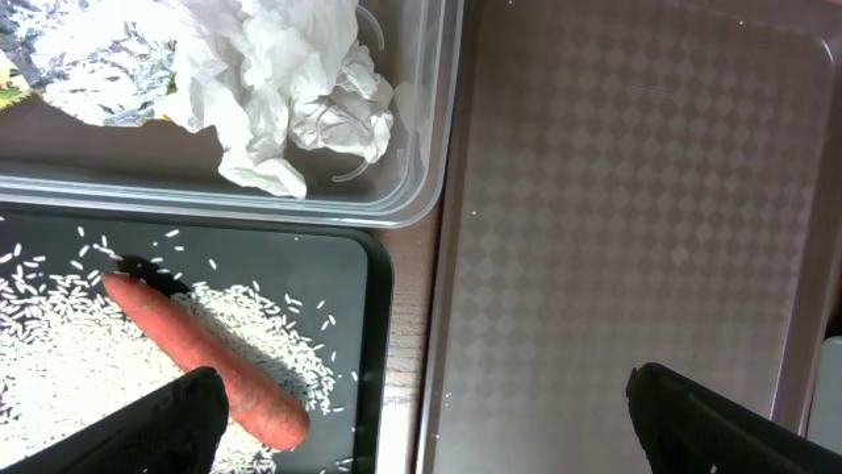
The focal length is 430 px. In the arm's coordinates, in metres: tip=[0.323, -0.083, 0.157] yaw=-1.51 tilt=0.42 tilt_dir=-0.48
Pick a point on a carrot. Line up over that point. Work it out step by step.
Carrot: pixel (267, 410)
Going straight down, the gripper lands at: (361, 267)
Error right in the image ≈ -0.051 m
Error up in the image ≈ -0.070 m
Image right, in the arm's axes = (cos(yaw), sin(yaw)) = (cos(-1.51), sin(-1.51)) = (0.061, -0.998)
Image up, in the arm's axes = (-sin(yaw), cos(yaw)) = (0.998, 0.061)
Move = error right · image right + error up · image up = -0.051 · (0.061, -0.998) + (-0.070) · (0.998, 0.061) = (-0.073, 0.047) m
Target = tip + move = (0.323, -0.083) + (-0.073, 0.047) = (0.250, -0.036) m
Distance to move = √((-0.073)² + 0.047²) = 0.087 m
Lined up to begin with (within 0.02 m)? 0.087 ≥ 0.02, so no
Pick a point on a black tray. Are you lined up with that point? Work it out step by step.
Black tray: pixel (311, 262)
Going straight down, the gripper lands at: (361, 267)
Error right in the image ≈ -0.029 m
Error up in the image ≈ 0.005 m
Image right, in the arm's axes = (cos(yaw), sin(yaw)) = (cos(-1.51), sin(-1.51)) = (0.061, -0.998)
Image up, in the arm's axes = (-sin(yaw), cos(yaw)) = (0.998, 0.061)
Move = error right · image right + error up · image up = -0.029 · (0.061, -0.998) + 0.005 · (0.998, 0.061) = (0.003, 0.029) m
Target = tip + move = (0.323, -0.083) + (0.003, 0.029) = (0.326, -0.054) m
Distance to move = √(0.003² + 0.029²) = 0.029 m
Lined up (within 0.02 m)? 0.029 ≥ 0.02, so no
